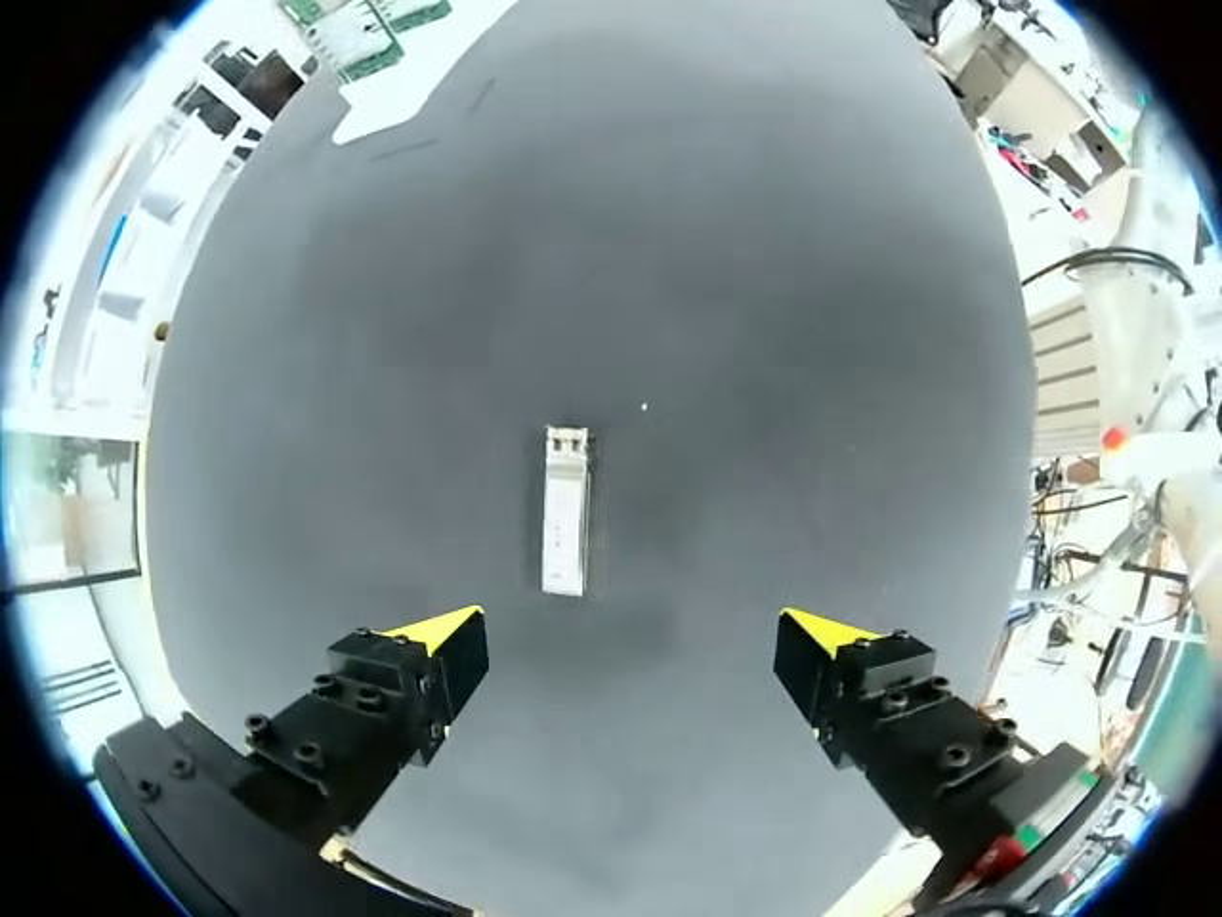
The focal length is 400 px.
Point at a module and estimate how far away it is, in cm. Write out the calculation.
Location: (564, 511)
Edges: (563, 594), (569, 426)
Apparent size = √((569 − 563)² + (594 − 426)²) = 168 px
Real size ≈ 5.6 cm
Depth = focal length × real size / apparent size = 400 × 5.6 / 168 = 13.3 cm
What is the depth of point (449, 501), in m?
0.134
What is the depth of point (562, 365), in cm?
13.4
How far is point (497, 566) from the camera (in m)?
0.132
